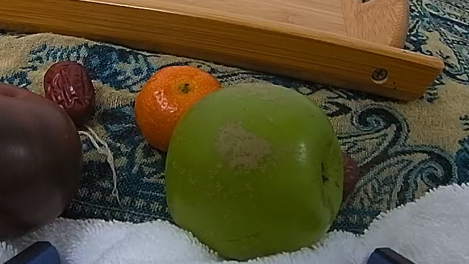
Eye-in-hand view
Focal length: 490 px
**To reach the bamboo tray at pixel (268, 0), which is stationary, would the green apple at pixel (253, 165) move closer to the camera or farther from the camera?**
farther

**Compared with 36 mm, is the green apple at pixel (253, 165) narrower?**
nope

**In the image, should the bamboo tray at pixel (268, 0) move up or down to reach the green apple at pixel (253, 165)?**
down

